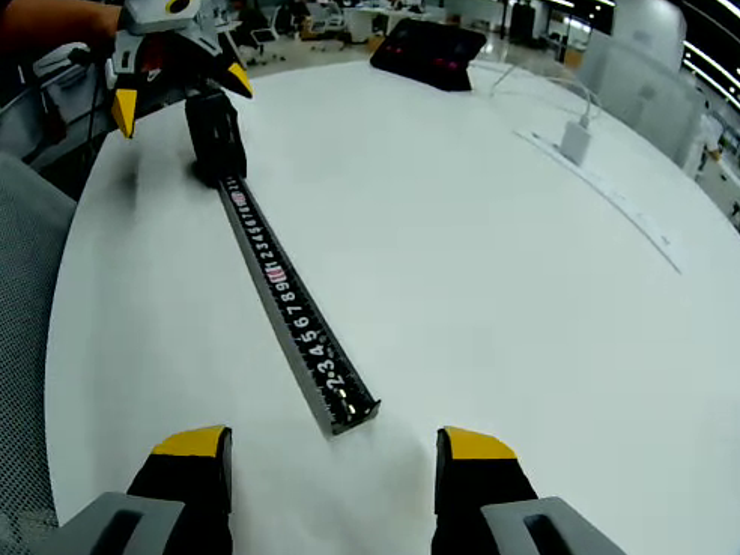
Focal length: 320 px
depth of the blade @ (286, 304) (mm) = 178
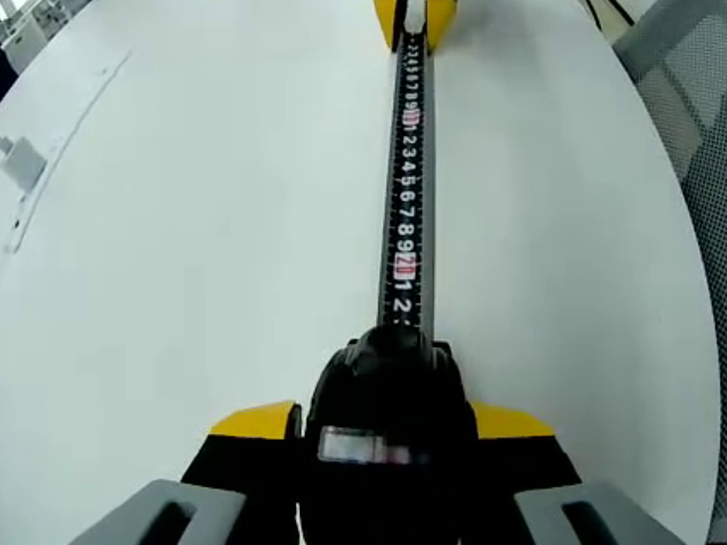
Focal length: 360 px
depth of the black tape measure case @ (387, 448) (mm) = 77
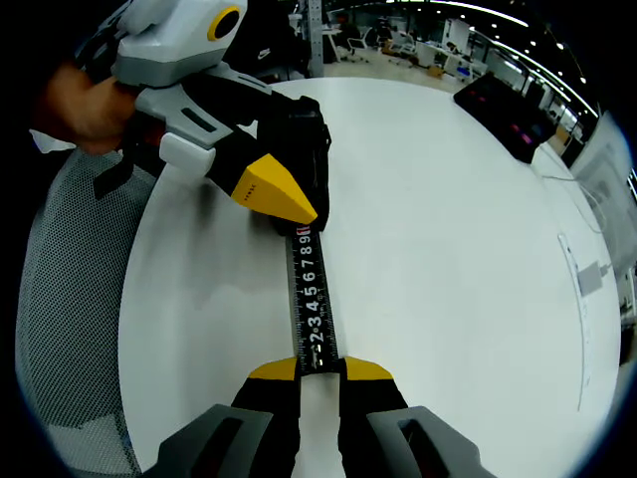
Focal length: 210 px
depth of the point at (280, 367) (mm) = 87
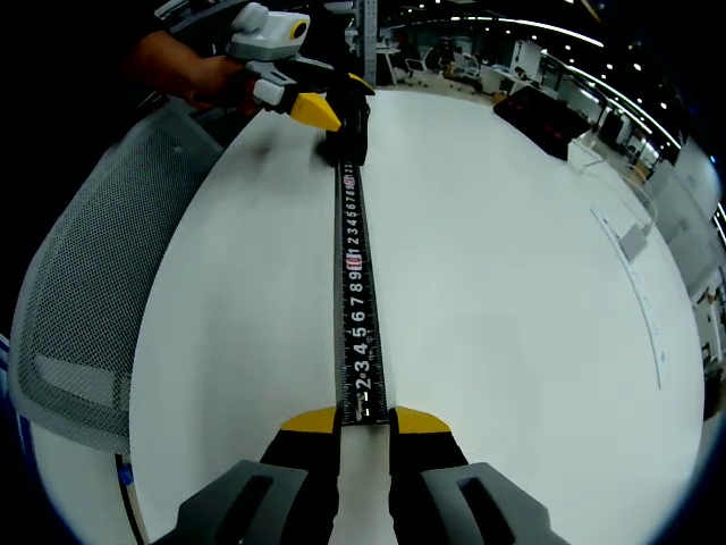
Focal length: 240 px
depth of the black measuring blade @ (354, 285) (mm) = 142
